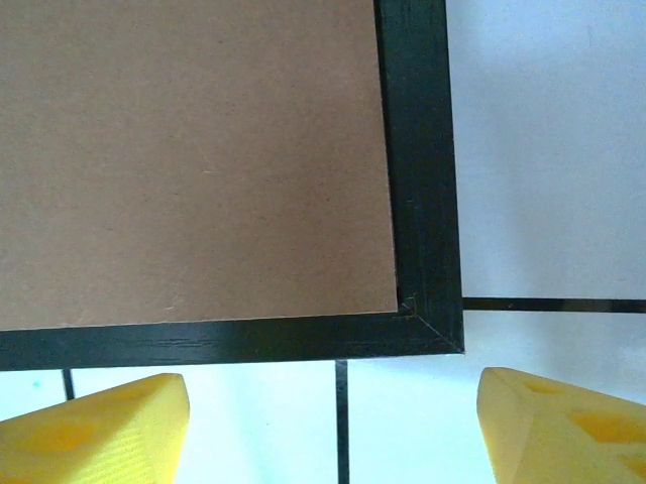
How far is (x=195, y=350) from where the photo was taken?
0.129 metres

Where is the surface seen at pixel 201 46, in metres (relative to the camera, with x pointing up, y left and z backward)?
(0.058, 0.035, -0.114)

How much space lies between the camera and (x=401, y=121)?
4.26 inches

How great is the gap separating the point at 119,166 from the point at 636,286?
155 mm

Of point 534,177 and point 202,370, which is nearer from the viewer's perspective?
point 534,177

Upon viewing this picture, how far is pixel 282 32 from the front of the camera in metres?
0.110

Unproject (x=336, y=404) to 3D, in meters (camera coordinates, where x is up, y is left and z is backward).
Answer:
(-0.052, -0.005, -0.129)

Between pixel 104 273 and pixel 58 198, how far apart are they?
2.9cm

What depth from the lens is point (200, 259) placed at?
12.5cm

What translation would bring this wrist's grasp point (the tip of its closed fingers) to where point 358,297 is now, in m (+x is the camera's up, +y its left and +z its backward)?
(0.019, -0.009, -0.027)

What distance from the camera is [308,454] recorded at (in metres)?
0.133

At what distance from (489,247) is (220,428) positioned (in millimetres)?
106

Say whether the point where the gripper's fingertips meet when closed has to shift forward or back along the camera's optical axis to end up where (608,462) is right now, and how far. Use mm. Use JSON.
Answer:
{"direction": "back", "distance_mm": 38}

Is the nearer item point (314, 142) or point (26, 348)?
point (314, 142)

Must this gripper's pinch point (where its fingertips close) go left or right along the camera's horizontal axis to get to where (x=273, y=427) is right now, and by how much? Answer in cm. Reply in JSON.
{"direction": "left", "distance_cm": 1.9}

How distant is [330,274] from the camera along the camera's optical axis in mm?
118

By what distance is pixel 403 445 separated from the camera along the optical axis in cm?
12.8

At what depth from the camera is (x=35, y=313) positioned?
13.9 centimetres

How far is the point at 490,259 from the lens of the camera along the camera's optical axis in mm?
114

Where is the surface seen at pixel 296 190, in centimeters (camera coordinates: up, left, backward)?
(1.6, 0.8, -11.6)

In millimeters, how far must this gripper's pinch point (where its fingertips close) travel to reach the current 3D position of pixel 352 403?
39

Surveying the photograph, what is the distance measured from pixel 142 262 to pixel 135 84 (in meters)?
0.055

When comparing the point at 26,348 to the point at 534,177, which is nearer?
the point at 534,177

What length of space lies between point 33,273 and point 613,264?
18.0 cm

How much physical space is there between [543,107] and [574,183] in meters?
0.022
